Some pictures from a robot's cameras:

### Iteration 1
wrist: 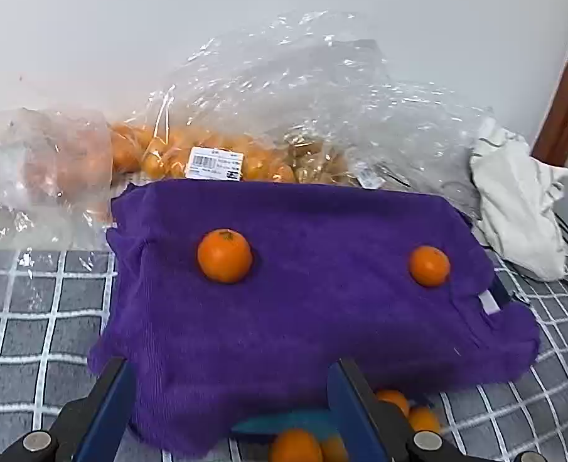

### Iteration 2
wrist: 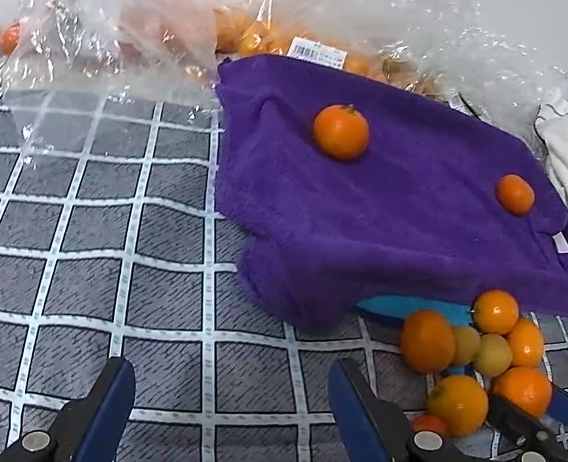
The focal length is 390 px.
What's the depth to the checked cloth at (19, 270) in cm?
16.3cm.

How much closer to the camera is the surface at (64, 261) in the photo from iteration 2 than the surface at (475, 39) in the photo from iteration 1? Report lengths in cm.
31.2cm.

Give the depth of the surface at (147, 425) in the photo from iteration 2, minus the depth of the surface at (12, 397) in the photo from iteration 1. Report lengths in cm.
-5.2cm.

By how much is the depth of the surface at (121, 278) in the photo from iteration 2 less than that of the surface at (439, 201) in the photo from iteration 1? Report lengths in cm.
24.9cm.

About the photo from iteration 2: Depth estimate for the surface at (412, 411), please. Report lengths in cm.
18.1cm.

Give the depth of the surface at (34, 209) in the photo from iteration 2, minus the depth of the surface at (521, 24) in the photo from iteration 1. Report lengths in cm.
-28.8cm.

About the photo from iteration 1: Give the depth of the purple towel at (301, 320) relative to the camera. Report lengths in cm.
29.6cm.

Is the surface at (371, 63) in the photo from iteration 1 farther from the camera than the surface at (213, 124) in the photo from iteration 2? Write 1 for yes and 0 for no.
1

